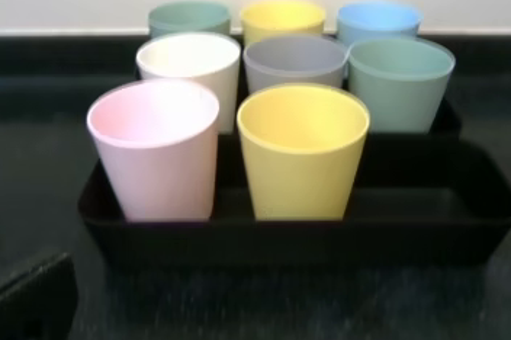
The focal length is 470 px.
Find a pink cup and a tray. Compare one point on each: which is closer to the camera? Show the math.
Pink cup: pixel (156, 148), depth ≈ 24.3 cm
Tray: pixel (299, 236), depth ≈ 27.0 cm
Depths: 24.3 < 27.0
Closer: pink cup
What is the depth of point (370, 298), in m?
0.271
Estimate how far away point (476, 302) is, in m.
0.269
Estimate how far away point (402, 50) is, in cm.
37.0
